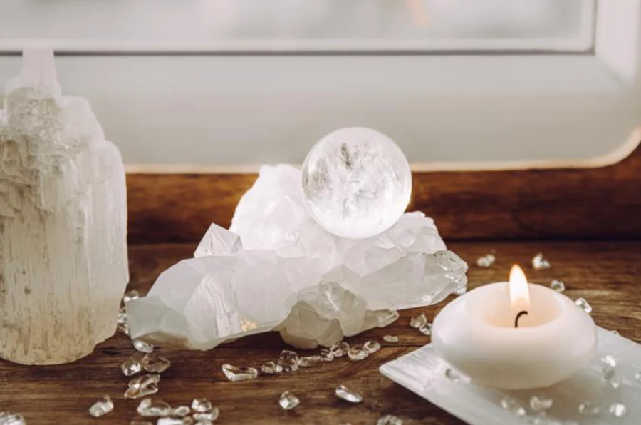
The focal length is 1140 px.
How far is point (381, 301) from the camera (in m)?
0.576
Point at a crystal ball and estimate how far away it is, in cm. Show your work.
Location: (356, 182)
Opposite edges: (347, 128), (365, 237)
Span in pixels = √((365 − 347)² + (237 − 128)²) = 110 px
Actual span ≈ 5.6 cm
Distance from the camera = focal length × actual span / span in pixels = 1140 × 5.6 / 110 = 58.0 cm
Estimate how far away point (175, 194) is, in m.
0.694
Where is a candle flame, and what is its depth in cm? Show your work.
Location: (518, 289)
Opposite edges: (515, 264), (521, 310)
Span in pixels = √((521 − 515)² + (310 − 264)²) = 46 px
Actual span ≈ 2.1 cm
Distance from the camera = focal length × actual span / span in pixels = 1140 × 2.1 / 46 = 52.0 cm
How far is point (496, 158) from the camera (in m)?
0.699
